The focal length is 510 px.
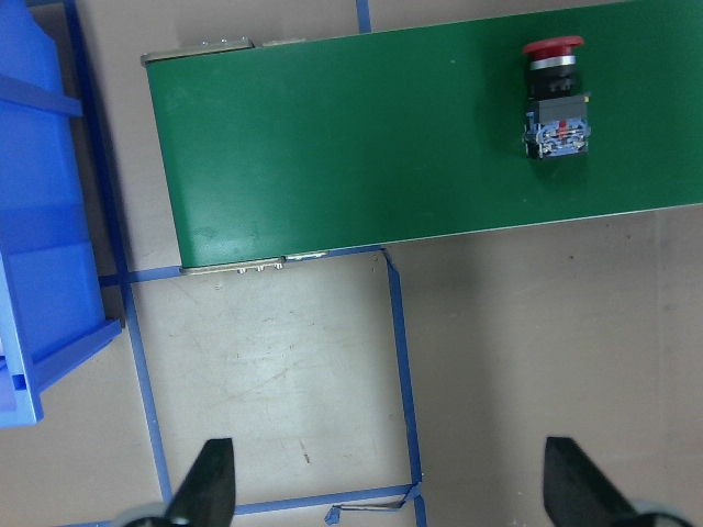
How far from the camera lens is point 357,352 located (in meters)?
0.47

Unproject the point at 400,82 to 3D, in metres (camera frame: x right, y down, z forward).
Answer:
(0.033, -0.132, 0.368)

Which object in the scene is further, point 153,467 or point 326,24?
point 153,467

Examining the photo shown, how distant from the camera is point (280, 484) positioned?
48.9 centimetres

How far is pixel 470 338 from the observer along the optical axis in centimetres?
46.9

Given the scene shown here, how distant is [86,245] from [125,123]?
0.11m

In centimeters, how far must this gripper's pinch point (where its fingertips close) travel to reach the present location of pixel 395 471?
35.8

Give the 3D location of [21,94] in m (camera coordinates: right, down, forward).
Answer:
(-0.231, -0.118, 0.352)

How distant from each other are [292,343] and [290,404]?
6.0 cm

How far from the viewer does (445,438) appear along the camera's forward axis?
484 millimetres

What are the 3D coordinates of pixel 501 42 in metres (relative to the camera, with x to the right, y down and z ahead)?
(0.105, -0.160, 0.365)

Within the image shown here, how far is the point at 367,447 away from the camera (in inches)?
19.06

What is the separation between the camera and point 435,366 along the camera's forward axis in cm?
47.3

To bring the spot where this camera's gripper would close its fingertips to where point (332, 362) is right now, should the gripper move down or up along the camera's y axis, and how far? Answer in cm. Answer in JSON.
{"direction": "down", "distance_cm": 3.3}

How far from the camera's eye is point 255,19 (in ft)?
1.39

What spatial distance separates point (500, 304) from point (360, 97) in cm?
22.5

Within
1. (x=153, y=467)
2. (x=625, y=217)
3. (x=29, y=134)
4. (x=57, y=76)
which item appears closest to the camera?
(x=29, y=134)

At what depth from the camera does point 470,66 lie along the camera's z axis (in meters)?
0.37

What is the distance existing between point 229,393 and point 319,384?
84 millimetres

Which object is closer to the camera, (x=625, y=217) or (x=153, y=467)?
(x=625, y=217)

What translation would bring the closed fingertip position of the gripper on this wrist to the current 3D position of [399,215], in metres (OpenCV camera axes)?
(0.021, -0.095, 0.221)

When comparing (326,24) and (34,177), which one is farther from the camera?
(326,24)

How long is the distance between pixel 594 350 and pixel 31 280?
0.47m

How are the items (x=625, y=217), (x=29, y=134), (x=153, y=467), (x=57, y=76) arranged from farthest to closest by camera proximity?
(x=153, y=467) → (x=625, y=217) → (x=57, y=76) → (x=29, y=134)

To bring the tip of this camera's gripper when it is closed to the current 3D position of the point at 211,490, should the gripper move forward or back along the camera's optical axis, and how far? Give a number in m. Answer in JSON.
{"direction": "back", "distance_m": 0.037}

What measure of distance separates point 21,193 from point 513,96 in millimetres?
354

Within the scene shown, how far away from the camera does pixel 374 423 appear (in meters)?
0.48
